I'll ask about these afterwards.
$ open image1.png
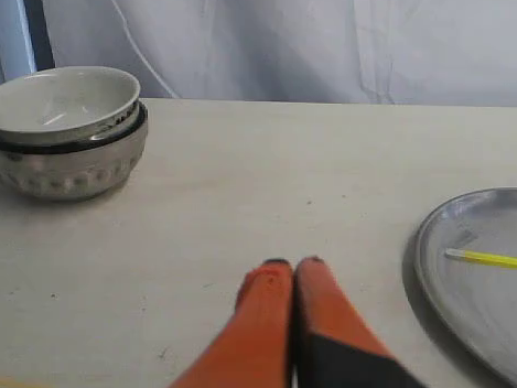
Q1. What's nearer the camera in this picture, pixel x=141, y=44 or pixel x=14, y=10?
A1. pixel x=141, y=44

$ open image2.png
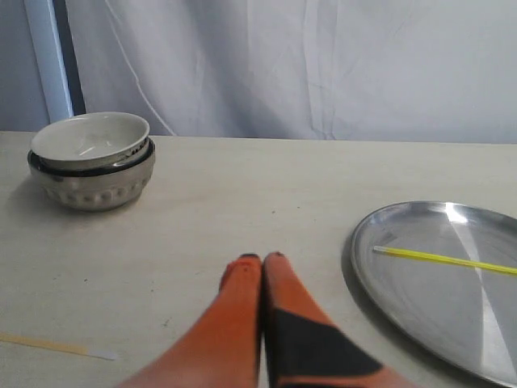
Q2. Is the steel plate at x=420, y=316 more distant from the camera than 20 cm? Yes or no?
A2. Yes.

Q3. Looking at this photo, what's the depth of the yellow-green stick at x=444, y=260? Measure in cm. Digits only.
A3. 43.9

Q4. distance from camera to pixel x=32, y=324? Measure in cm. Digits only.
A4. 34.0

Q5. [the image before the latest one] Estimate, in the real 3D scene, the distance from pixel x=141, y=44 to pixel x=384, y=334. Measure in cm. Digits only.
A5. 52.6

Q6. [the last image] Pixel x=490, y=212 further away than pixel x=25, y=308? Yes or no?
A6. Yes.

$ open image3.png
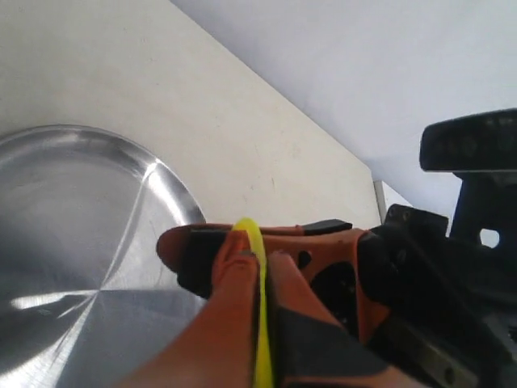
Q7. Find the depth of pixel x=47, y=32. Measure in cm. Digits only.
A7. 35.2

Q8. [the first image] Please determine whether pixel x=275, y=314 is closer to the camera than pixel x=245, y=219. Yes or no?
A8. Yes.

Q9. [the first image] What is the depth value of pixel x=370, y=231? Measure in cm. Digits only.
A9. 47.3

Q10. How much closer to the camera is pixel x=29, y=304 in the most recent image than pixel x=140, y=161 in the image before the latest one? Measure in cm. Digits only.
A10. 18.4

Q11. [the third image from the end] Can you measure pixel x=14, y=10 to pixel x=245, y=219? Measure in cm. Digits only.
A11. 68.1

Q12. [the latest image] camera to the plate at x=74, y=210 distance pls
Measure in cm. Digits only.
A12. 32.0

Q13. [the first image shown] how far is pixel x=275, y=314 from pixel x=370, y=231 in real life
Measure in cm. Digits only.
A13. 39.3

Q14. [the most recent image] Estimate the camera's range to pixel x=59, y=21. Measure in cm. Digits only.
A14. 36.6

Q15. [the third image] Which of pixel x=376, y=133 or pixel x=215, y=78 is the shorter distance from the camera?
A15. pixel x=215, y=78

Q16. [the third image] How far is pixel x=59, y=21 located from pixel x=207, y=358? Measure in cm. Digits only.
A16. 38.6

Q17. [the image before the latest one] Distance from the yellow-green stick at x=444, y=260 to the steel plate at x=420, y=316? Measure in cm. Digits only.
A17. 9.6

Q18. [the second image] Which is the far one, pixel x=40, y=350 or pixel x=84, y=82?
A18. pixel x=84, y=82

